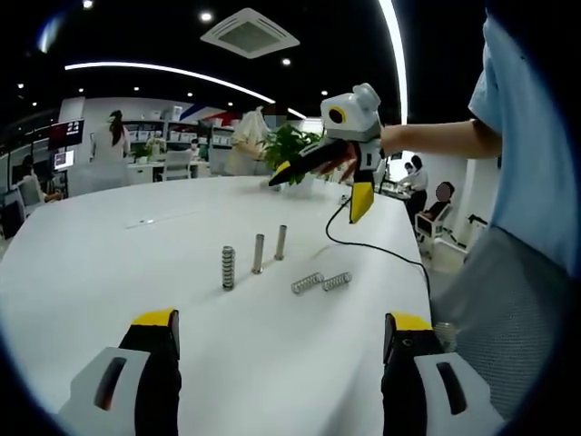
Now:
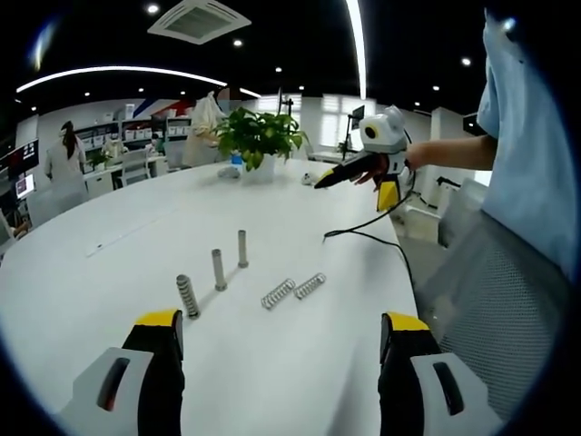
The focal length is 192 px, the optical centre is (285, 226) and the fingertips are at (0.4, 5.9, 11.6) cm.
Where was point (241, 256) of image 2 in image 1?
[279, 250]
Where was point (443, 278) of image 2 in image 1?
[458, 291]
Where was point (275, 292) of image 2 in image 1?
[305, 281]
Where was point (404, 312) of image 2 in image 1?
[409, 313]
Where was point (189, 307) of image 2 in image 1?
[226, 278]
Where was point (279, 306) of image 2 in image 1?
[307, 294]
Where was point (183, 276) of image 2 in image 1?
[230, 247]
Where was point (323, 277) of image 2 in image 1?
[349, 276]
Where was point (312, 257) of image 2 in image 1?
[341, 260]
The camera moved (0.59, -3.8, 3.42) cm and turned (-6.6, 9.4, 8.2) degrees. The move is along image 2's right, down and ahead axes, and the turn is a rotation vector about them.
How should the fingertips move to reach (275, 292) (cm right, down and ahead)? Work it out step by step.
Same point in image 1: (305, 281)
Lens distortion: small
Corrected for the turn = (305, 281) rotated by (6.6, -9.4, -8.2) degrees = (279, 256)
Shift in y = 256 − 292 = -36 px
Pixels from centre = 256 − 226 = 30 px
Depth = (focal length × move down − pixels from centre × move ahead) / shift = (192 × (-3.8) − 30 × 3.42) / (-36) = (-729.6 − 102.6) / (-36) = -832.2 / (-36) = 23.1 cm
Right of the camera ≈ -1.3 cm
Down from the camera ≈ 8.4 cm
From the fingertips = (right, down, depth) − fingertips = (-1.3, 8.4, 23.1) − (0.4, 5.9, 11.6) = (-1.7, 2.5, 11.5) cm
Between the fingers? no
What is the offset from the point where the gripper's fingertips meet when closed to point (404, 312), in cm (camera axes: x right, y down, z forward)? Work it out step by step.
Same point in image 1: (409, 313)
Lens distortion: noticeable, but triangulation still works here
Corrected for the turn = (409, 313) rotated by (6.6, -9.4, -8.2) degrees = (373, 267)
Shift in y = 267 − 312 = -45 px
Pixels from centre = 267 − 226 = 41 px
Depth = (focal length × move down − pixels from centre × move ahead) / shift = (192 × (-3.8) − 41 × 3.42) / (-45) = (-729.6 − 140.22) / (-45) = -869.82 / (-45) = 19.3 cm
Right of the camera ≈ 15.2 cm
Down from the camera ≈ 11.1 cm
From the fingertips = (right, down, depth) − fingertips = (15.2, 11.1, 19.3) − (0.4, 5.9, 11.6) = (14.8, 5.2, 7.7) cm
Between the fingers? no
